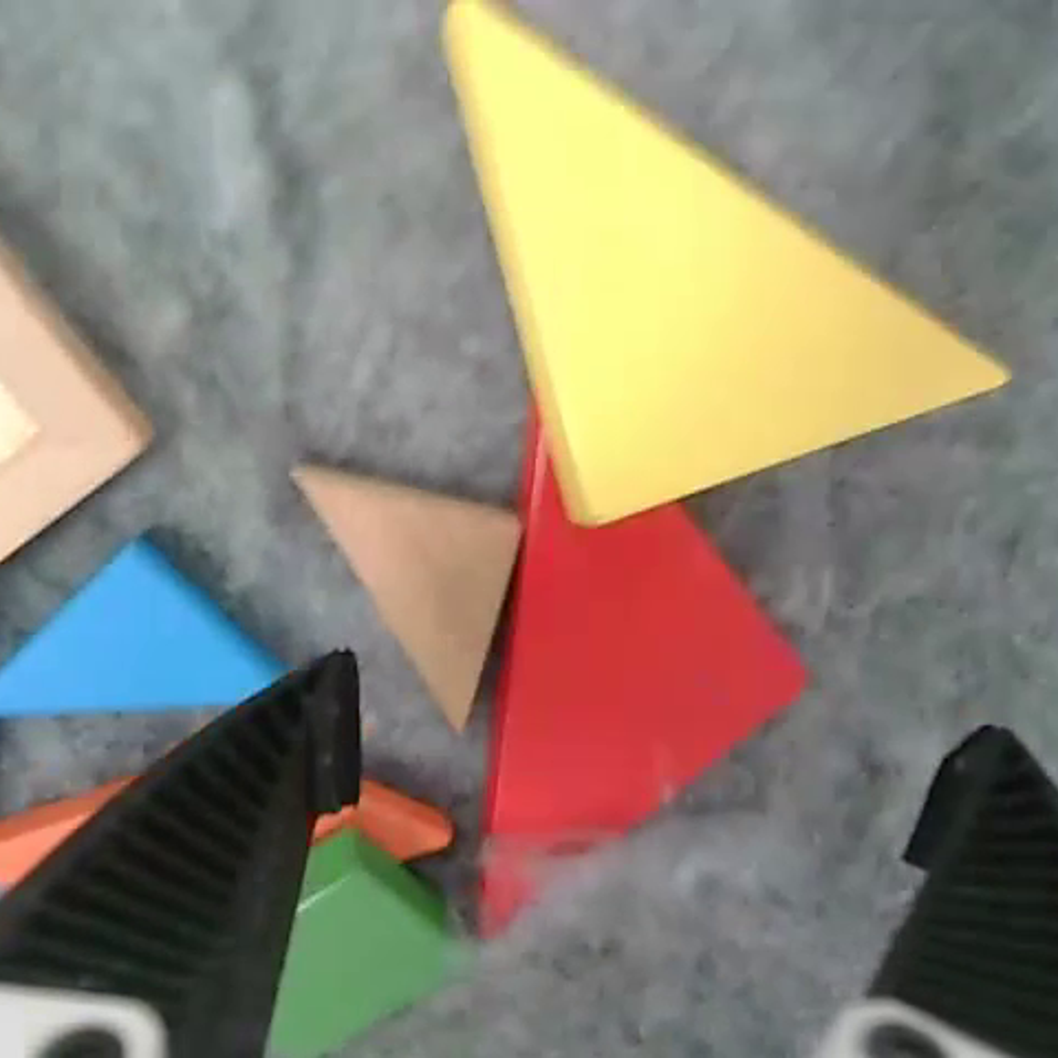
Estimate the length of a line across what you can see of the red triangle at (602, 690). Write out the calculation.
Physical span ~ 4.6 cm
Opposite edges: (496, 675), (771, 716)
Span in pixels = sqrt((771 - 496)**2 + (716 - 675)**2) = 278 px
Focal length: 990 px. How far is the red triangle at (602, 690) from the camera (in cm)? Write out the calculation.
Distance = focal length * physical span / span in pixels = 990 * 4.6 / 278 = 16.4 cm
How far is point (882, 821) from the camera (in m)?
0.175
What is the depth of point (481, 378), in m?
0.148
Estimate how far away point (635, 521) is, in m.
0.149
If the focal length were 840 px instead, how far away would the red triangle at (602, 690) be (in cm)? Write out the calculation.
Distance = focal length * physical span / span in pixels = 840 * 4.6 / 278 = 13.9 cm
